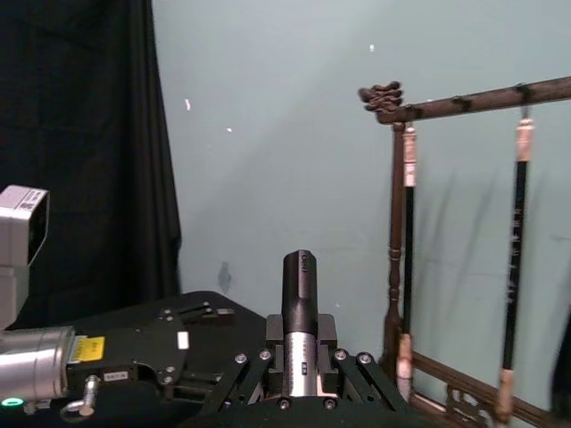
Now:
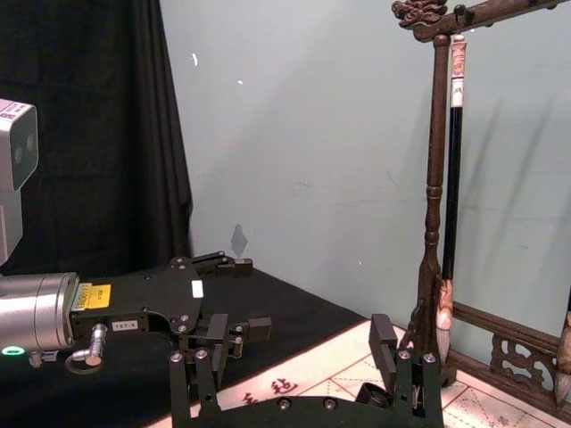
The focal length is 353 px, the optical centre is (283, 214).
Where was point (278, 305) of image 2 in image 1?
[261, 345]
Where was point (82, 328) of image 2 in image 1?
[76, 379]
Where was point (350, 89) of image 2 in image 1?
[328, 146]
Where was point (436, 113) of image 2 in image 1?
[395, 186]
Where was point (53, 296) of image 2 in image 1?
[52, 351]
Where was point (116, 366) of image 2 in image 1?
[104, 409]
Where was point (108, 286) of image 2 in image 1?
[102, 339]
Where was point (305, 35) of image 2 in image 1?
[289, 94]
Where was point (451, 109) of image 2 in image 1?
[406, 187]
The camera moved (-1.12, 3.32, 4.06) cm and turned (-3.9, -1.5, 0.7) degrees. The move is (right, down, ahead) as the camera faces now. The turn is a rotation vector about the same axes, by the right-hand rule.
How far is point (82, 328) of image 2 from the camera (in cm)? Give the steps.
Match in image 1: (76, 379)
Lens distortion: small
Corrected for the turn = (76, 379) rotated by (3.9, 1.5, -0.7) degrees = (96, 351)
Disparity in y = 351 - 328 = 23 px
Pixels from centre = 351 - 214 = 137 px
Depth = (focal length * move down - pixels from centre * move ahead) / disparity = (353 * 3.32 - 137 * 4.06) / 23 = (1171.96 - 556.22) / 23 = 615.74 / 23 = 26.8 cm
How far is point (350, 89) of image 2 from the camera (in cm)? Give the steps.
Match in image 1: (328, 146)
Lens distortion: small
Corrected for the turn = (328, 146) rotated by (3.9, 1.5, -0.7) degrees = (337, 120)
Disparity in y = 120 - 89 = 31 px
Pixels from centre = 120 - 214 = -94 px
Depth = (focal length * move down - pixels from centre * move ahead) / disparity = (353 * 3.32 - (-94) * 4.06) / 31 = (1171.96 - (-381.64)) / 31 = 1553.6 / 31 = 50.1 cm
